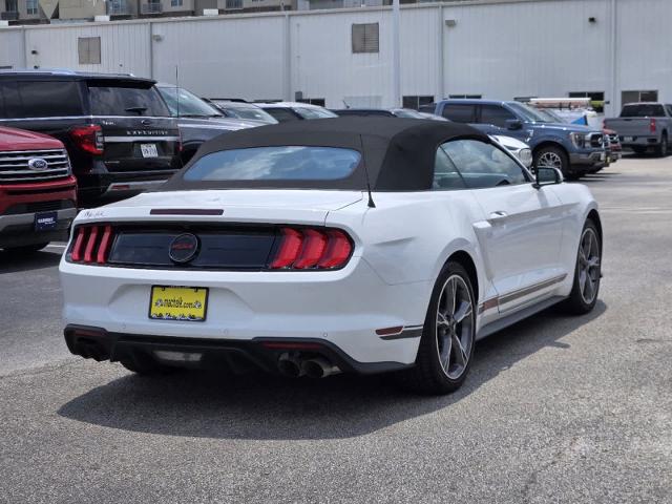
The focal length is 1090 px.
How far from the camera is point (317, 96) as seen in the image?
47.1 m

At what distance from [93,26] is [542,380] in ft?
153

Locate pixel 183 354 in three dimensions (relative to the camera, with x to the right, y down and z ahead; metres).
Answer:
(-0.74, 0.49, 5.22)

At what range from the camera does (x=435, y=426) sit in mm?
5168

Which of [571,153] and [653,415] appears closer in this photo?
[653,415]

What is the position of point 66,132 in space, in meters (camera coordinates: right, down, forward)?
(-3.15, -1.40, 12.71)

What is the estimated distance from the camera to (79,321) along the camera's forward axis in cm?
554

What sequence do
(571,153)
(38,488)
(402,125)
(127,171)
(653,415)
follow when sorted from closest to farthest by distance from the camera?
(38,488)
(653,415)
(402,125)
(127,171)
(571,153)

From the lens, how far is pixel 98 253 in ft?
18.3

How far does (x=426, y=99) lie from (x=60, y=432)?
4119 cm

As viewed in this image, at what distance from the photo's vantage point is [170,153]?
13641mm

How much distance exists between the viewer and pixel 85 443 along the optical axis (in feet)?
16.5

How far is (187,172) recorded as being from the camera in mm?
6473

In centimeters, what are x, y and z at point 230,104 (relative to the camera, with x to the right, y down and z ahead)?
(-202, -283, 2080)

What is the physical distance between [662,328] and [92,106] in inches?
314

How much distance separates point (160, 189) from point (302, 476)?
238 cm

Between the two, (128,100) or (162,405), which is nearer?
(162,405)

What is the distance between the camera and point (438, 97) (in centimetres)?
4500

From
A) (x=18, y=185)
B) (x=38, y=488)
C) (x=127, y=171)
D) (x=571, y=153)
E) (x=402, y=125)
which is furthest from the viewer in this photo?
(x=571, y=153)

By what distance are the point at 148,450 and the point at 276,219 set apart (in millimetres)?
1210

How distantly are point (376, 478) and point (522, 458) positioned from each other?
0.68 m

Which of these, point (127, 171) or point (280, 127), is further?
point (127, 171)

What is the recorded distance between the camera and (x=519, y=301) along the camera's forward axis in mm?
6828
